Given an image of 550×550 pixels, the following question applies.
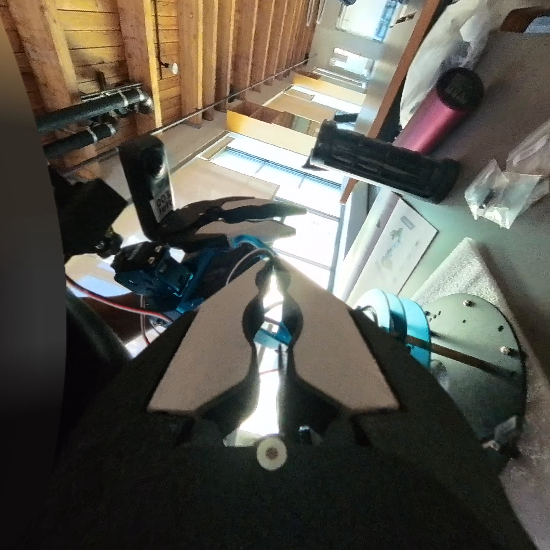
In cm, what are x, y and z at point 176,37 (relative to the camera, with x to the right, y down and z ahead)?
(-140.9, -334.5, 388.0)

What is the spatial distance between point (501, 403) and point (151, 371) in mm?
196

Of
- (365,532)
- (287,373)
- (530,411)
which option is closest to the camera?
(365,532)

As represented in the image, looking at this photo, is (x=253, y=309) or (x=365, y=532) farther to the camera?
(x=253, y=309)

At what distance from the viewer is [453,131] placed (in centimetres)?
38.9

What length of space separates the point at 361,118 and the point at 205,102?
173.84 inches

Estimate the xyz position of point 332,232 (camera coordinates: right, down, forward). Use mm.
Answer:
(850, -614, 3910)

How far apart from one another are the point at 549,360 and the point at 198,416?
19.7 centimetres

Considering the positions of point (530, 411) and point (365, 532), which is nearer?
point (365, 532)

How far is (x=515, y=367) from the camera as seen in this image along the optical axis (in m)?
0.15

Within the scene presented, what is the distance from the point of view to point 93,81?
9.321ft

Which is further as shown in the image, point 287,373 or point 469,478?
point 287,373

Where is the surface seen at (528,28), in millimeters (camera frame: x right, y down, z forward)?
(283, -274, 307)

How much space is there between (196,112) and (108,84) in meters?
1.19

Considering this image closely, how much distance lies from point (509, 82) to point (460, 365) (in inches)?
12.49

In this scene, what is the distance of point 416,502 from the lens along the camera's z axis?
0.142 feet

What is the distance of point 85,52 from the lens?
2.67 m

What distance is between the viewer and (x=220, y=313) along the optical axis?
3.67 inches

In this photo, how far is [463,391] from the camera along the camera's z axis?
0.595 ft

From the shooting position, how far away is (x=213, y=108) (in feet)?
16.47

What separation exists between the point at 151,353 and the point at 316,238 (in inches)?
147.05

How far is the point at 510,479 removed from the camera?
14.0cm

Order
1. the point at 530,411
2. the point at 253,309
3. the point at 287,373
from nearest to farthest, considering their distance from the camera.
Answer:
1. the point at 287,373
2. the point at 253,309
3. the point at 530,411
